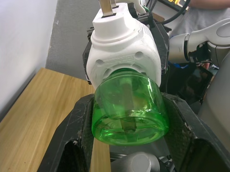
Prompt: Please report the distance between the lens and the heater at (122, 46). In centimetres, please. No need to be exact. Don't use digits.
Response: nine centimetres

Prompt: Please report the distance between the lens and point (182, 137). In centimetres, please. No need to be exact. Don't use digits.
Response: six centimetres

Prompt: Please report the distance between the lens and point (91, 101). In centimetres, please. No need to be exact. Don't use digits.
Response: eight centimetres

